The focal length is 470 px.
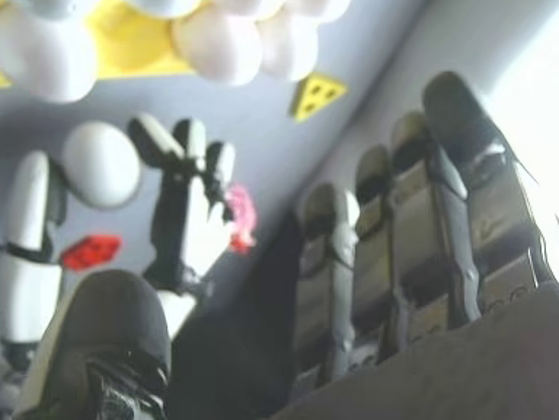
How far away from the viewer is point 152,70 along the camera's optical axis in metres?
0.267

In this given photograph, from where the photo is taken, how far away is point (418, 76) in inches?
16.56

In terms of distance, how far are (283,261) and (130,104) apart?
0.422 meters

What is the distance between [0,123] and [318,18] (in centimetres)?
17.9

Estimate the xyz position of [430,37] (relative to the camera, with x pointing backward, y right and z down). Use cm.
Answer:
(-40.0, 12.5, -14.2)

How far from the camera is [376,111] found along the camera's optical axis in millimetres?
469

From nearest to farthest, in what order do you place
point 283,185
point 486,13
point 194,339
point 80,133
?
point 80,133
point 486,13
point 283,185
point 194,339

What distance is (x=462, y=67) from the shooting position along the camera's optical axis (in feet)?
1.264

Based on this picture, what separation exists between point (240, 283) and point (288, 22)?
1.789 feet

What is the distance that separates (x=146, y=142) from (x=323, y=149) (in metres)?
0.249

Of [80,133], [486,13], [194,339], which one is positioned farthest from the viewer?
[194,339]

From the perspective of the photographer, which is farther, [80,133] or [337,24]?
[337,24]

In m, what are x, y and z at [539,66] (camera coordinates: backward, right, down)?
(-0.346, 0.192, -0.107)

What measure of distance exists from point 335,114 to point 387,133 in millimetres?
54

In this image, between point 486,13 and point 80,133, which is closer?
point 80,133

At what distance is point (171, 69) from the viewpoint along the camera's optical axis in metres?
0.271

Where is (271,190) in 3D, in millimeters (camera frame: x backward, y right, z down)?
(-535, -8, -21)

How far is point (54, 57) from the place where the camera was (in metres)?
0.207

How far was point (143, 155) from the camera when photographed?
31.6 cm

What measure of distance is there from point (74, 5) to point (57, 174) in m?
0.127

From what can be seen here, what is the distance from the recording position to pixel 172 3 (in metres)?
0.204

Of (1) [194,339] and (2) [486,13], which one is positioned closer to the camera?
(2) [486,13]

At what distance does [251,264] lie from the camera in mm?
718
